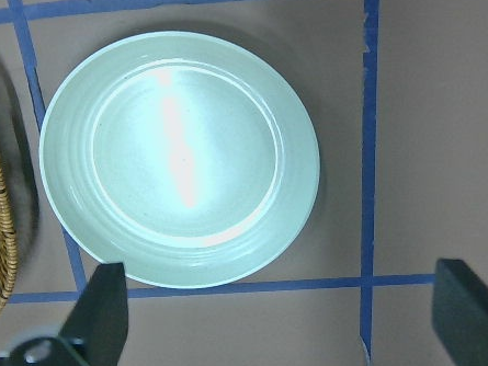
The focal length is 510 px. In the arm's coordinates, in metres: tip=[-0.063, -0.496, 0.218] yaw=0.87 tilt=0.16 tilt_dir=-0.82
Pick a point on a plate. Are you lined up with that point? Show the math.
Plate: pixel (179, 149)
Where the gripper would land: (270, 99)
Gap right in the image ≈ -0.067 m
Gap up in the image ≈ -0.040 m
Image right, in the arm's axes = (cos(yaw), sin(yaw)) = (cos(0.87), sin(0.87)) = (0.645, 0.764)
Image up, in the arm's axes = (-sin(yaw), cos(yaw)) = (-0.764, 0.645)
Move = gap right × image right + gap up × image up = -0.067 × (0.645, 0.764) + (-0.040) × (-0.764, 0.645) = (-0.013, -0.077) m
Goal = tip + move = (-0.063, -0.496) + (-0.013, -0.077) = (-0.076, -0.573) m
Distance to move = √((-0.013)² + (-0.077)²) = 0.078 m
Lined up (within 0.02 m)? 0.078 ≥ 0.02, so no
